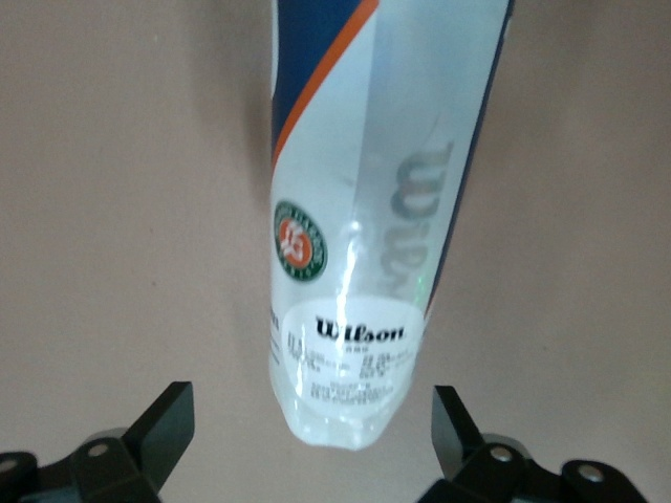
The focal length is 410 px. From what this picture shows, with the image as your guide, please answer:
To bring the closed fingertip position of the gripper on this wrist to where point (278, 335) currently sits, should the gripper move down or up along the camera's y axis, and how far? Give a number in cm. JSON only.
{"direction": "up", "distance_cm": 2.8}

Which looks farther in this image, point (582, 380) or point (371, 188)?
point (582, 380)

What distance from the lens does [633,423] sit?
0.950 feet

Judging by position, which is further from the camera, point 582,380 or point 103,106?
point 582,380

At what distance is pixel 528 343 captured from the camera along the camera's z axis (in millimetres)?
250

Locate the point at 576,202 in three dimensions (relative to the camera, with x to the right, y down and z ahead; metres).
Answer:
(0.117, -0.026, 0.199)

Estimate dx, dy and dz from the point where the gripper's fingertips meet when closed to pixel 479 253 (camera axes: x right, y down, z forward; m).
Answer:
(0.085, -0.064, 0.052)

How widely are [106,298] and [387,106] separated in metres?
0.21

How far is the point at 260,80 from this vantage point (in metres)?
0.17

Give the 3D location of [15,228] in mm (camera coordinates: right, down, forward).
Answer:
(-175, -15, 218)

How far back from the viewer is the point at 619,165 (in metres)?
0.19

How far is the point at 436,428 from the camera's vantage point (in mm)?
144

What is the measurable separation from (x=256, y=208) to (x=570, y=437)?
0.28 m

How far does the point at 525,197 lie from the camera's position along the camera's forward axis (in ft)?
0.65

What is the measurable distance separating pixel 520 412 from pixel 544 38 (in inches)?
9.42

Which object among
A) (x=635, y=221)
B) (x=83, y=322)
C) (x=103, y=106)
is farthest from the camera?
(x=83, y=322)

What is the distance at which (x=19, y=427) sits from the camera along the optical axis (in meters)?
0.32

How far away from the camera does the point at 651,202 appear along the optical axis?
0.20 meters

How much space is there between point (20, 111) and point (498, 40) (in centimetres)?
20.2

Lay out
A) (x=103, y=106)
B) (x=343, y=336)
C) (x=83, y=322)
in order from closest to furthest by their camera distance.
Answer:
(x=343, y=336) → (x=103, y=106) → (x=83, y=322)

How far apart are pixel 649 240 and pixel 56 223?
312 millimetres

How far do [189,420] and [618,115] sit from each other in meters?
0.22

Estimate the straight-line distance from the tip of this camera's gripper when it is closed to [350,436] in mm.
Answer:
38

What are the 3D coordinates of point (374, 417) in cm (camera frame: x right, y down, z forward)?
(1.6, 7.3, 18.4)

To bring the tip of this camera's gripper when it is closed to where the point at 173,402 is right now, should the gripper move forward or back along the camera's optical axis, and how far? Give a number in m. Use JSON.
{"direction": "back", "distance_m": 0.032}

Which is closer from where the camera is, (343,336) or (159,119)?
(343,336)

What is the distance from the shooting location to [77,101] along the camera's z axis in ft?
0.59
